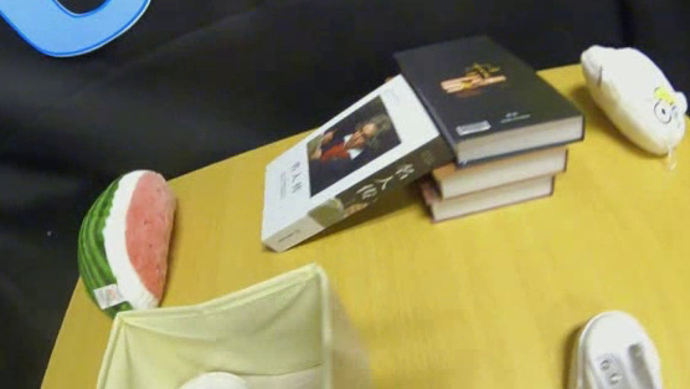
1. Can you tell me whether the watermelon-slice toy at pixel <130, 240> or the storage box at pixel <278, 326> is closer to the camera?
storage box
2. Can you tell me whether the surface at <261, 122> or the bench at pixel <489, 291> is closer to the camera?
bench at pixel <489, 291>
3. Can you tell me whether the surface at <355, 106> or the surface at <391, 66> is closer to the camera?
surface at <355, 106>
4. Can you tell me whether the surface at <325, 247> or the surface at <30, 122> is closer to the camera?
surface at <325, 247>
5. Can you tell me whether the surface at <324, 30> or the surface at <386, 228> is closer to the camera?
surface at <386, 228>
